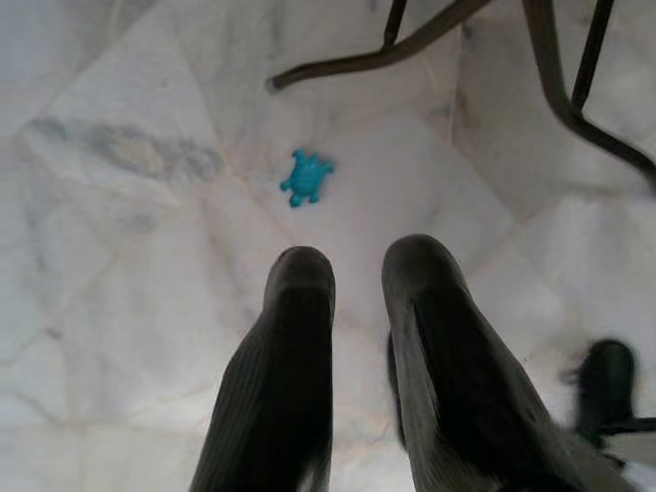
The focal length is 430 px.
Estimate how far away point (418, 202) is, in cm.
67.4
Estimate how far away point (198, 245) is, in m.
0.733
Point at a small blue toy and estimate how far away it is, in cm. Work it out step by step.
Position in the image: (311, 169)
Edges: (291, 205), (316, 154)
Apparent size = √((316 - 291)² + (205 - 154)²) = 57 px
Real size ≈ 9.2 cm
Distance = focal length × real size / apparent size = 430 × 9.2 / 57 = 69.4 cm
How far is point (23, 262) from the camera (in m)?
0.809
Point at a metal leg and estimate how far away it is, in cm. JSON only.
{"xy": [568, 113], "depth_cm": 53.5}
